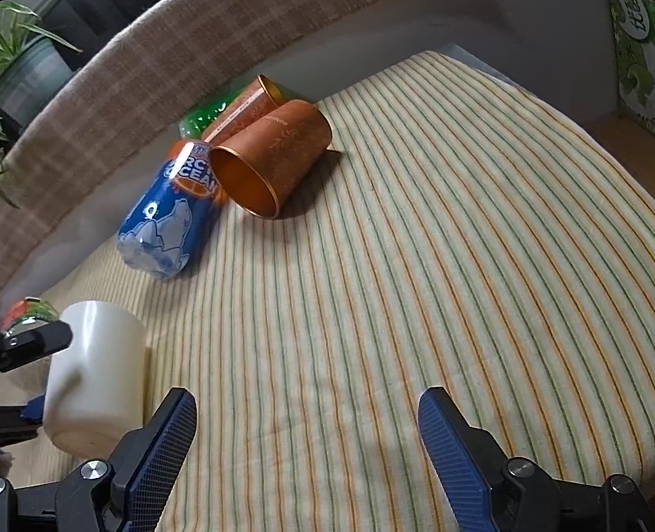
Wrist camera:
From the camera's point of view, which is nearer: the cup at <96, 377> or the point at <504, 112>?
That's the cup at <96, 377>.
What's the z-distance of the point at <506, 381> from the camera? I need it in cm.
Its depth is about 14.8 cm.
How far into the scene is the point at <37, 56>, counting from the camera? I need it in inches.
Depth: 15.4 in.
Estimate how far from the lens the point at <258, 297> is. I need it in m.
The camera is 0.251 m from the point at <258, 297>.
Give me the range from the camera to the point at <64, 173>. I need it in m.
Estimated at 0.408 m.
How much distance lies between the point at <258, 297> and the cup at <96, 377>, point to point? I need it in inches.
About 4.8 in apart.
